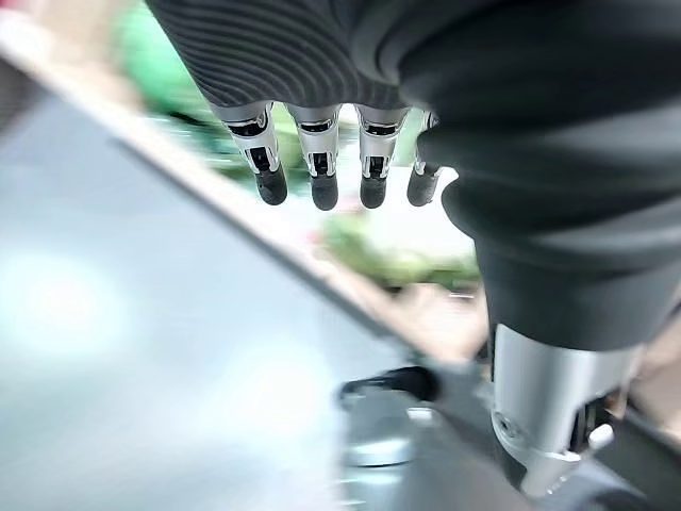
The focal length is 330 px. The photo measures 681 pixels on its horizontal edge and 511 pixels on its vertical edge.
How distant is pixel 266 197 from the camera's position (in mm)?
159

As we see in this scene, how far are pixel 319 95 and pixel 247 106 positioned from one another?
0.085ft

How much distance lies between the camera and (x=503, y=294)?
73 mm

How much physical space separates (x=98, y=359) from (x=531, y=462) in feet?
2.705

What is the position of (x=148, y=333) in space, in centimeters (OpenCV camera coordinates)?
(-41.2, 12.1, 69.2)

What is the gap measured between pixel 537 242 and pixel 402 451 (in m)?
0.243

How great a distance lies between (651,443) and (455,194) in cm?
16.7

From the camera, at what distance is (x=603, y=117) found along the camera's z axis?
0.047 metres

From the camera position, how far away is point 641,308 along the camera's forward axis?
0.063 metres

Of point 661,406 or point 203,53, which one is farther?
point 661,406

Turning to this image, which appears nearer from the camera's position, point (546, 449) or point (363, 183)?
point (546, 449)

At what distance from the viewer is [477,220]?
66 mm

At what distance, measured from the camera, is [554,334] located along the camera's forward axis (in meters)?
0.068

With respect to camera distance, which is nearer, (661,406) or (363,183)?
(363,183)

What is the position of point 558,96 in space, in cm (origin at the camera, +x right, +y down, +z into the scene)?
(3.0, -2.6, 4.8)

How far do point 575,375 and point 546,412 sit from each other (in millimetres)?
13

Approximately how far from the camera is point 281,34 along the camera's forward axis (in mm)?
66

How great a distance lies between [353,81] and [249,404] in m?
0.676

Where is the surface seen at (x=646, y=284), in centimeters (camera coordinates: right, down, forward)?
(5.4, 0.2, 6.1)

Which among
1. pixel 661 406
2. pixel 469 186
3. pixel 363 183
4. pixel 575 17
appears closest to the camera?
pixel 575 17

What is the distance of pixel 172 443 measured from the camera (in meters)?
0.640

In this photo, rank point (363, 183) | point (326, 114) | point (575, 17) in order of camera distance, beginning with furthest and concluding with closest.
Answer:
point (363, 183) > point (326, 114) > point (575, 17)

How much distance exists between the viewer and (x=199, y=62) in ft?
0.252
